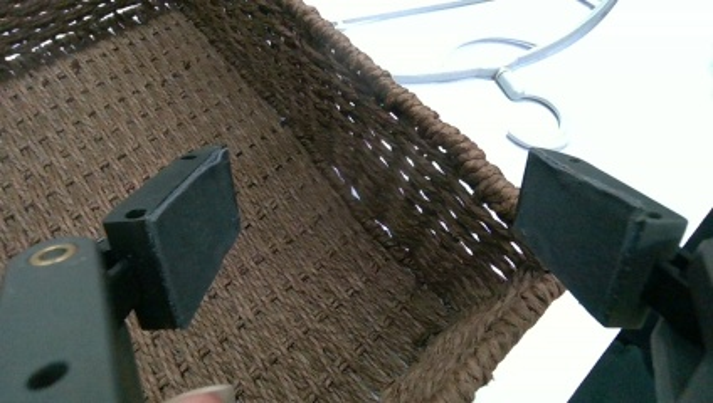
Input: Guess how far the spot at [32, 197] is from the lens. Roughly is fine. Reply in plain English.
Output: Close to 24cm.
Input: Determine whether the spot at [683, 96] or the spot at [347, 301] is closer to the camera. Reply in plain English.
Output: the spot at [347, 301]
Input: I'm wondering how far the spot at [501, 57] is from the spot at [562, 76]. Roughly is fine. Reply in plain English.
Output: Best guess: 6cm.
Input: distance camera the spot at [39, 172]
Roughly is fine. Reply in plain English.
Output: Estimated at 25cm.
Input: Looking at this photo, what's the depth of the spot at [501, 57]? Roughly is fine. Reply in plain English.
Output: It's roughly 33cm from the lens.
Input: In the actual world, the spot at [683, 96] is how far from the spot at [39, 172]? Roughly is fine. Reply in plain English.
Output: Roughly 52cm.
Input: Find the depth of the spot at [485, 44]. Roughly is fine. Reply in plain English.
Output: Estimated at 34cm.
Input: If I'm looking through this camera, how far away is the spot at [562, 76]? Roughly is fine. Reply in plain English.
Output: 33cm, roughly.
